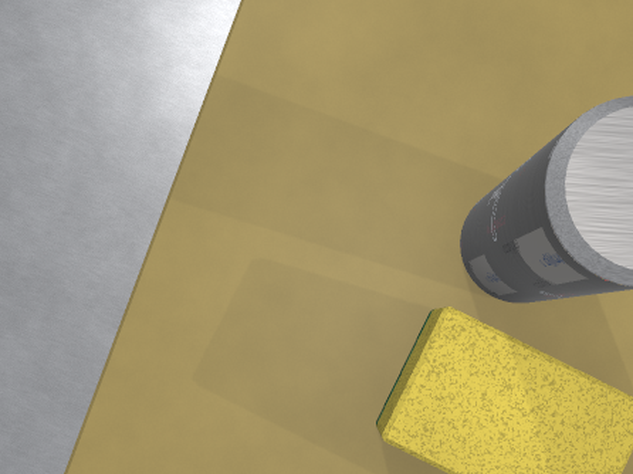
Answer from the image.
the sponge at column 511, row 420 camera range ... 11 inches
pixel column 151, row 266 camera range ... 13 inches
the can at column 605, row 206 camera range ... 8 inches
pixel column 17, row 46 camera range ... 41 inches
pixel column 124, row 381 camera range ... 13 inches
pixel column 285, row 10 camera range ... 13 inches
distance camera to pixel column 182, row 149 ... 40 inches
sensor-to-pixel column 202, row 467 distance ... 12 inches
